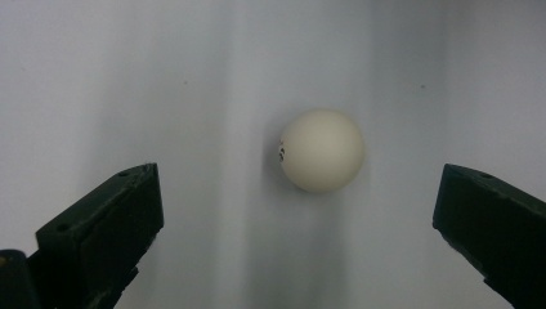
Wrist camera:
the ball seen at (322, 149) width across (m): 0.04
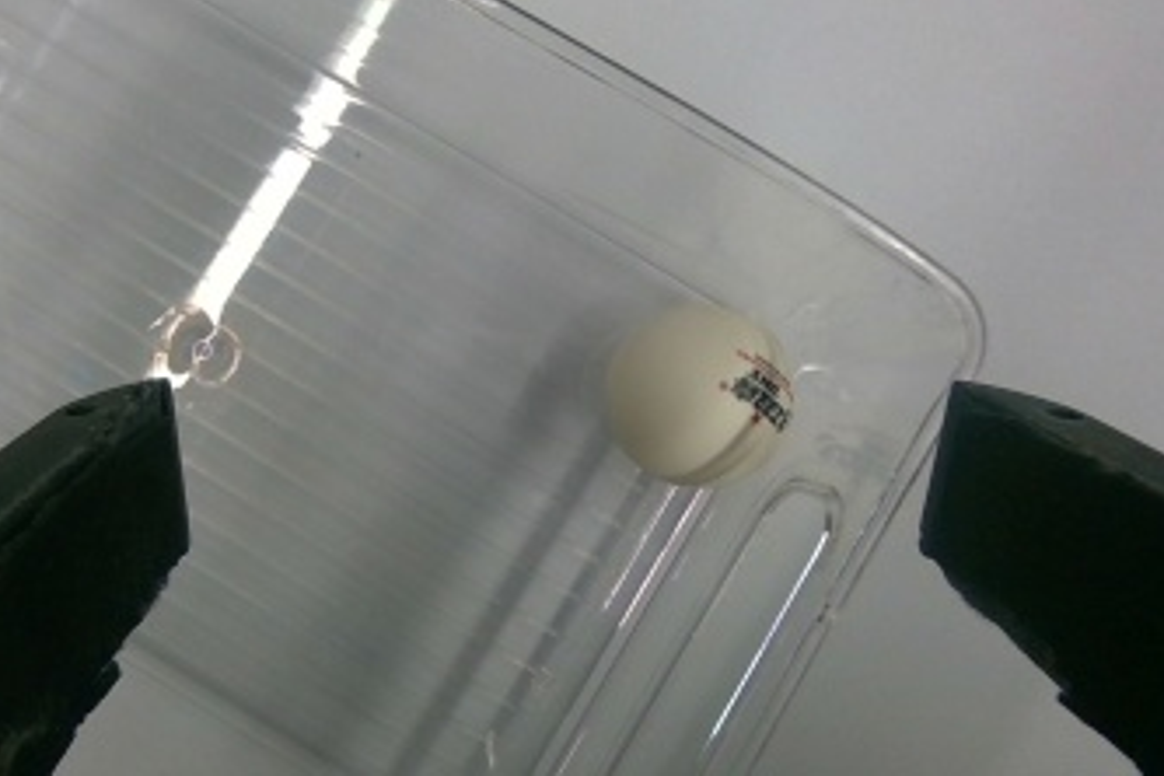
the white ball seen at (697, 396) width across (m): 0.04
